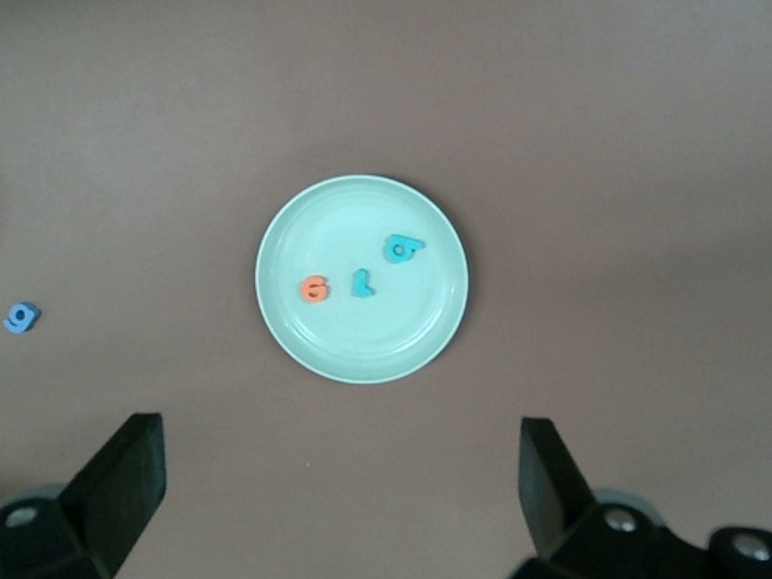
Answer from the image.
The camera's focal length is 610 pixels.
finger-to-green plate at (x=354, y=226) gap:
16.5 in
